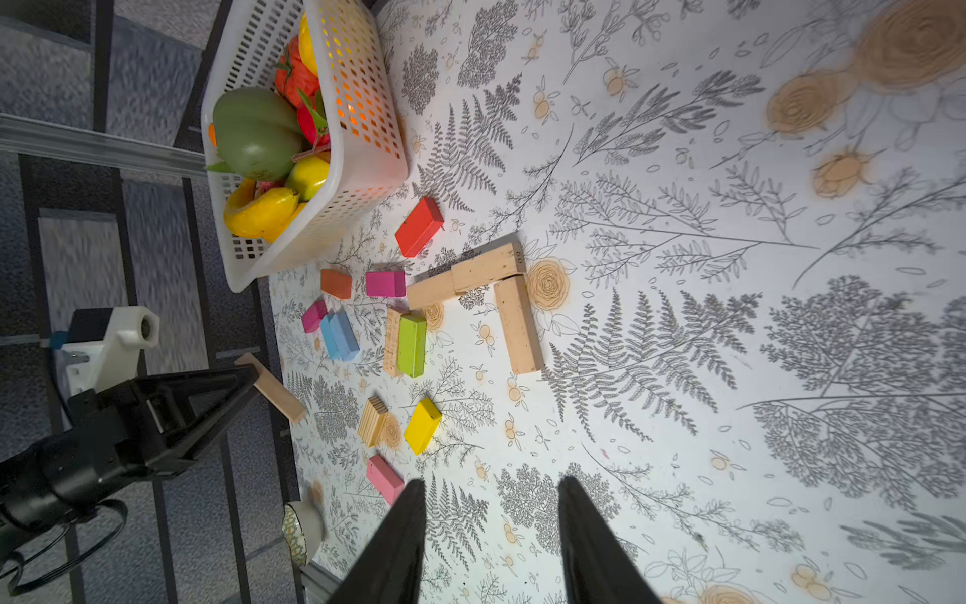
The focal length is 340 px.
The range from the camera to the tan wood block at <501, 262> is 28.9cm.
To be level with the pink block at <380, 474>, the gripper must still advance 23.6cm.
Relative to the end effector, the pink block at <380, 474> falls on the left.
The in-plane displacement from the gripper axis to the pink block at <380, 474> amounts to 14.1cm left and 29.2cm down.
